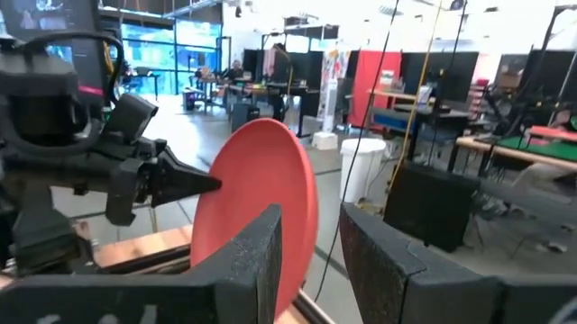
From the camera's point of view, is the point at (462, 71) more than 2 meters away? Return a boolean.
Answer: true
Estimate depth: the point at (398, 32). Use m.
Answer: About 4.9 meters from the camera.
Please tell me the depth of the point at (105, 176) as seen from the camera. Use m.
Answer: Approximately 0.3 meters.
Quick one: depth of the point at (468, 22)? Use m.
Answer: About 4.2 meters from the camera.
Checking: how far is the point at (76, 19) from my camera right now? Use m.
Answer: About 0.8 meters.
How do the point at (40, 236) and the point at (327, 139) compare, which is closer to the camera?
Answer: The point at (40, 236) is nearer the lens.
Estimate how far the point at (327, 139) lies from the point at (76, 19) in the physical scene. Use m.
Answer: Around 4.4 meters.
